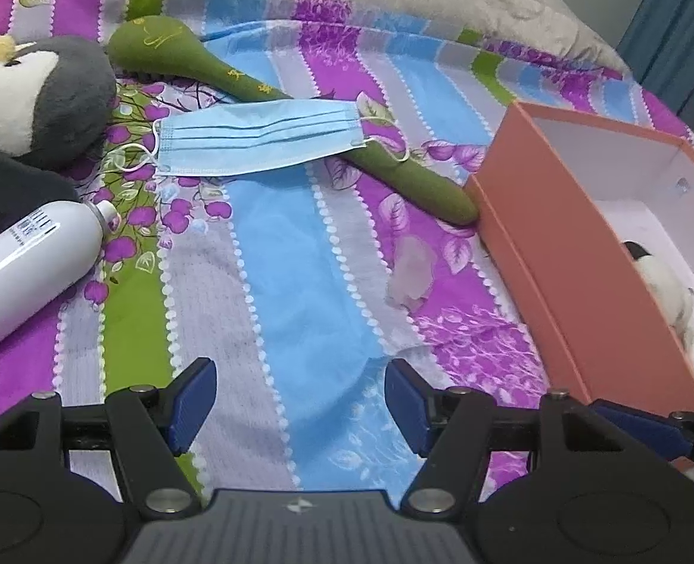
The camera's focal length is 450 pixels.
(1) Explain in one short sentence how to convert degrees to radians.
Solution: Multiply the number of degrees by pi and divide by 180.
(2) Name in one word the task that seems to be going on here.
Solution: Tidying
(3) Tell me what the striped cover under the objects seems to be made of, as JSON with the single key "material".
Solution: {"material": "fabric"}
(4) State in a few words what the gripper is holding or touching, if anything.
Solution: Nothing, it's empty
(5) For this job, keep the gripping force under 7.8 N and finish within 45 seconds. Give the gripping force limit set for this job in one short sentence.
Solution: The gripping force must stay under 7.8 N.
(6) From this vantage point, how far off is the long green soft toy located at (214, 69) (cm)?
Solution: The camera is 41.7 cm from the long green soft toy located at (214, 69).
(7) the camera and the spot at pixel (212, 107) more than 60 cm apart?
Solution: No.
